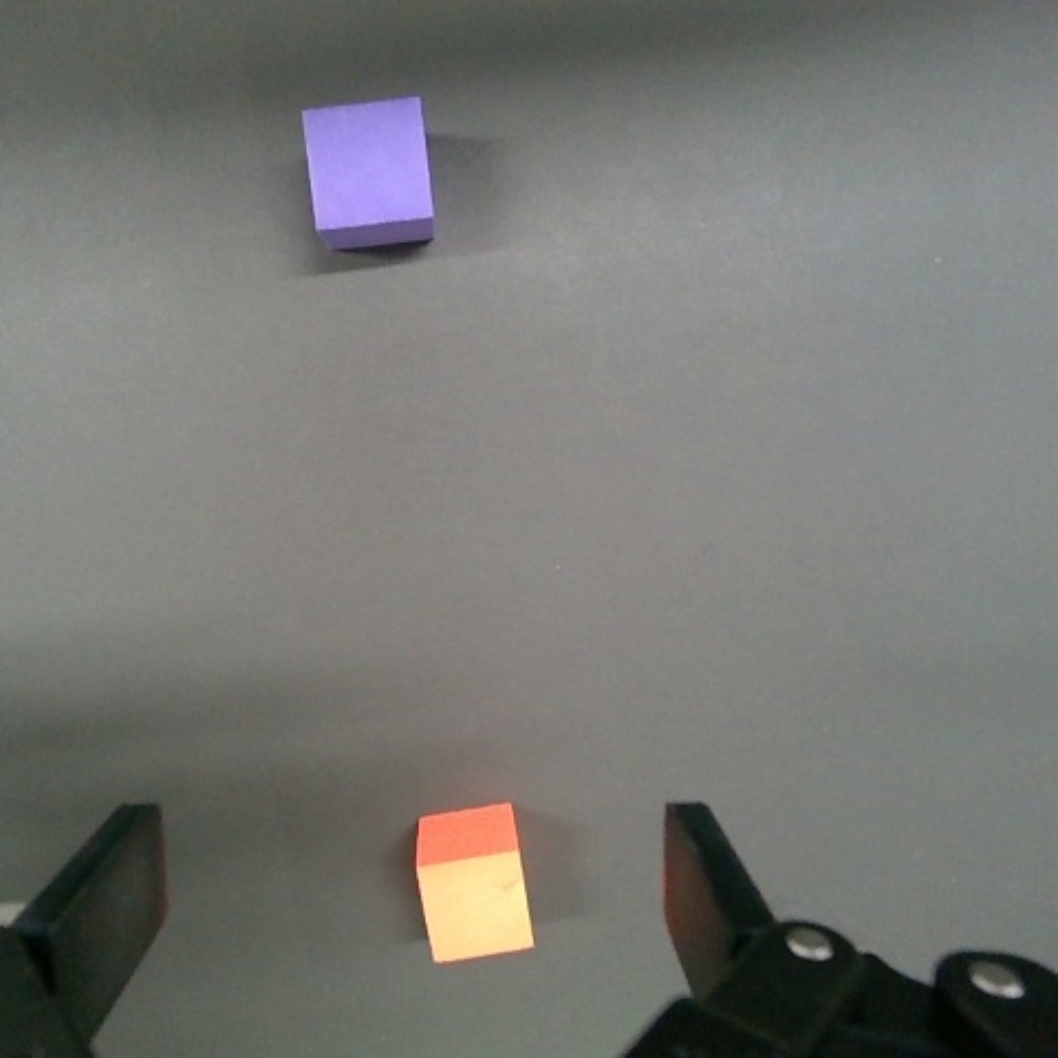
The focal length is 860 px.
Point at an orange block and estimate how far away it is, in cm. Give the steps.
Pixel: (470, 849)
Endpoints: (419, 892), (524, 874)
Span in pixels = √((524 - 419)² + (892 - 874)²) = 107 px
True span ≈ 6.2 cm
Depth = focal length · true span / span in pixels = 860 · 6.2 / 107 = 49.8 cm
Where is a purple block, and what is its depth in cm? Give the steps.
Pixel: (366, 148)
Endpoints: (311, 181), (425, 168)
Span in pixels = √((425 - 311)² + (181 - 168)²) = 115 px
True span ≈ 5.9 cm
Depth = focal length · true span / span in pixels = 860 · 5.9 / 115 = 44.1 cm
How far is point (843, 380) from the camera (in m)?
0.513
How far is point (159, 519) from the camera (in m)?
0.521
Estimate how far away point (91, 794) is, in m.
0.549
